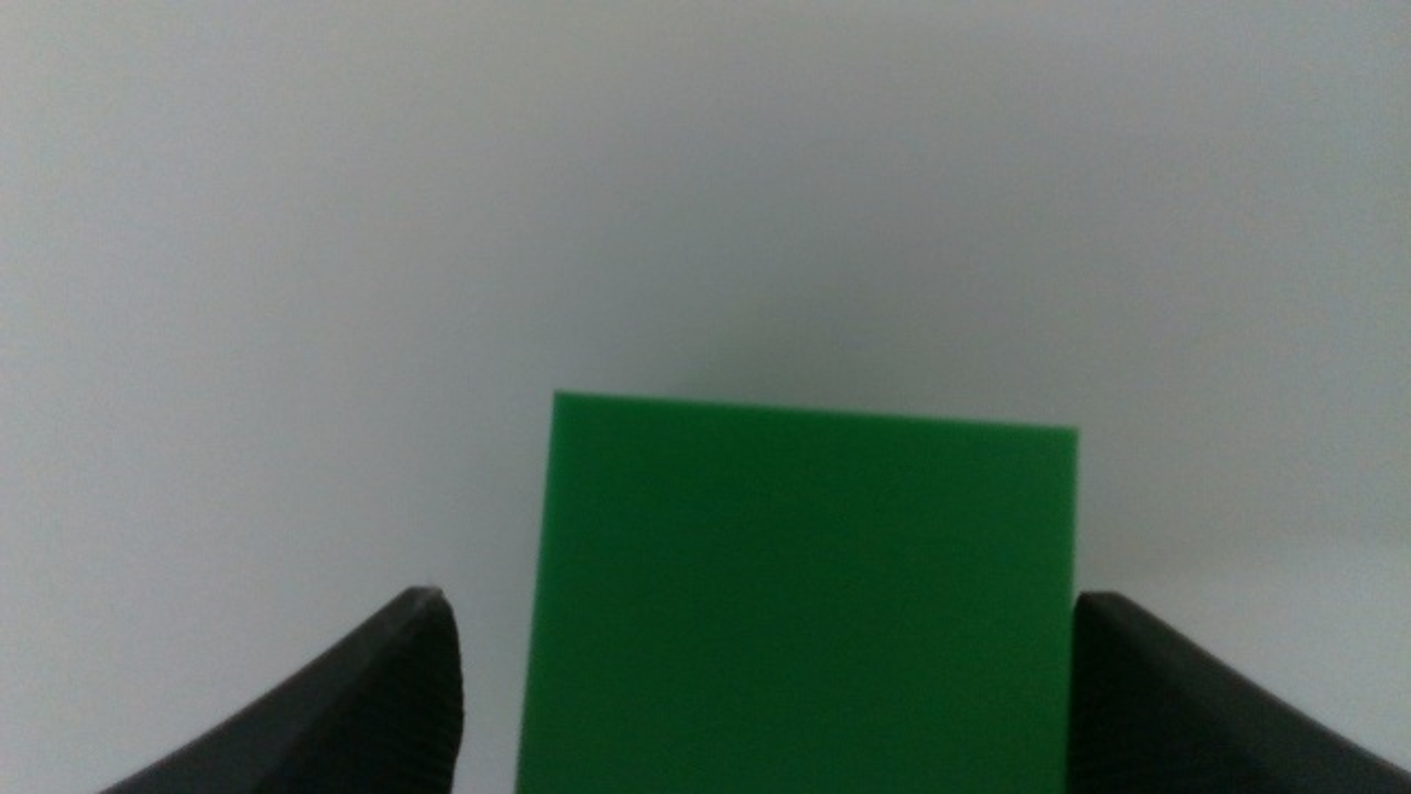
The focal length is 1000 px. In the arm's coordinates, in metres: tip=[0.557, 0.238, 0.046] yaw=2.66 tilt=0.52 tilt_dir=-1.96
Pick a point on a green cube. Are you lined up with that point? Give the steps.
Green cube: pixel (808, 596)
Spot straight below the gripper: (761, 660)
Offset right in the image ≈ 0.005 m
Offset up in the image ≈ 0.008 m
Image right, in the arm's axes = (cos(yaw), sin(yaw)) = (cos(2.66), sin(2.66)) = (-0.886, 0.463)
Image up, in the arm's axes = (-sin(yaw), cos(yaw)) = (-0.463, -0.886)
Move = offset right * image right + offset up * image up = 0.005 * (-0.886, 0.463) + 0.008 * (-0.463, -0.886) = (-0.008, -0.005) m
Target = tip + move = (0.557, 0.238) + (-0.008, -0.005) = (0.549, 0.233) m
Length of the move = sqrt((-0.008)^2 + (-0.005)^2) = 0.009 m
Lined up (within 0.02 m)? 0.009 < 0.02, so yes
